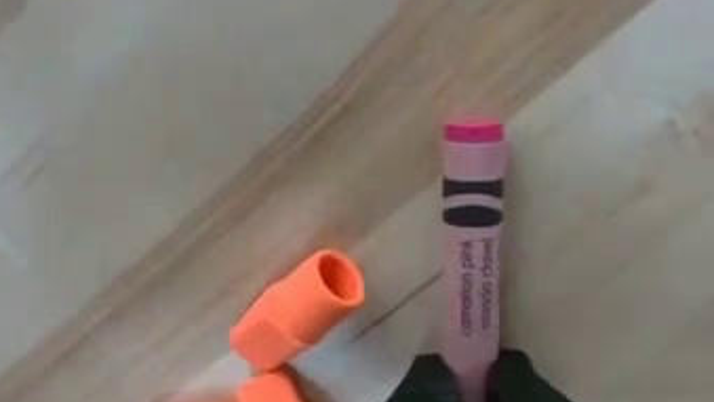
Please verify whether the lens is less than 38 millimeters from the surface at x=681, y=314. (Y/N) N
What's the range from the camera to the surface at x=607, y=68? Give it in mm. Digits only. 86
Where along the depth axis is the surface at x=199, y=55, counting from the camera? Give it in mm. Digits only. 93
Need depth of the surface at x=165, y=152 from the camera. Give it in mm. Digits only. 97
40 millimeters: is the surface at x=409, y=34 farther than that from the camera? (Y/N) Y
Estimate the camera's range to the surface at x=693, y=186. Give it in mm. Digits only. 88
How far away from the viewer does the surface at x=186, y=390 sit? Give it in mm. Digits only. 106
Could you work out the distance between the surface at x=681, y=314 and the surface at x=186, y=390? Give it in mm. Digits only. 75
